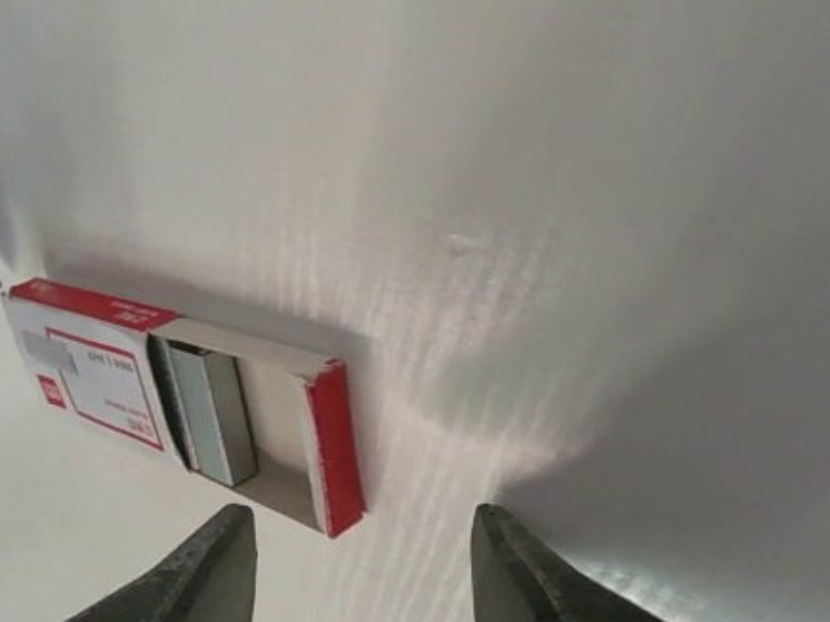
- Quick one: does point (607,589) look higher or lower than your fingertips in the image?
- Lower.
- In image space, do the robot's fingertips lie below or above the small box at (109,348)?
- Below.
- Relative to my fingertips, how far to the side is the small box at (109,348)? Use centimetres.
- Left 6 cm.
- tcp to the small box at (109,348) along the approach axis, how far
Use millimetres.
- 56 mm.
